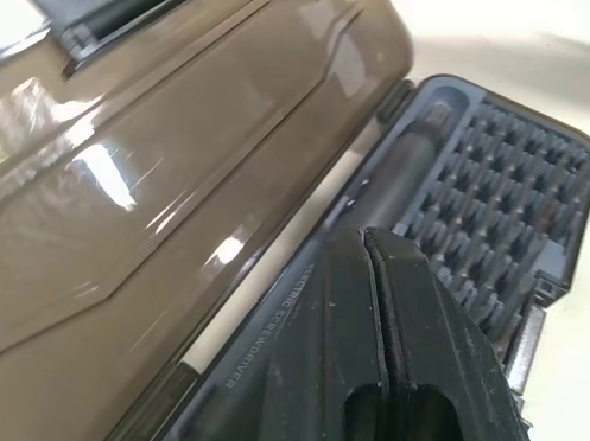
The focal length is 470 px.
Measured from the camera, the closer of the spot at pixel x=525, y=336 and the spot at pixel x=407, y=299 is the spot at pixel x=407, y=299.
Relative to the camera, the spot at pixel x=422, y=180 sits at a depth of 168 millimeters.
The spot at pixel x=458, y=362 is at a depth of 60 millimeters.
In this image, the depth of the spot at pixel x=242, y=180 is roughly 188 millimeters.
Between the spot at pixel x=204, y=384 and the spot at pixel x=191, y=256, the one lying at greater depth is the spot at pixel x=191, y=256.
